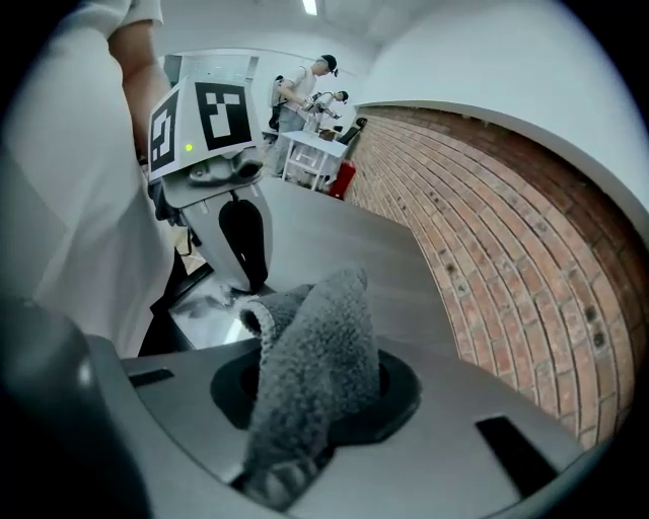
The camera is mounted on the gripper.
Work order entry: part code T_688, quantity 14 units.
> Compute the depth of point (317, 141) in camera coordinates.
I'd estimate 57.7 inches.
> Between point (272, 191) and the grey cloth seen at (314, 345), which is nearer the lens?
The grey cloth seen at (314, 345) is in front.
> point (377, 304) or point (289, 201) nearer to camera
It looks like point (377, 304) is nearer.
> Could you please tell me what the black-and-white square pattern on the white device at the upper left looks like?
A fiducial marker
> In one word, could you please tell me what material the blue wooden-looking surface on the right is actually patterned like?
Brick
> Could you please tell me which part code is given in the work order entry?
T_688
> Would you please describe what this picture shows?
A wide-angle view shows a fuzzy grey cloth in front of the camera, a device with black-and-white markers beside a person in white, a brick surface on the right, and people near a white table in the background.
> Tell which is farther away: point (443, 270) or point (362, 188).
Point (362, 188) lies farther out.
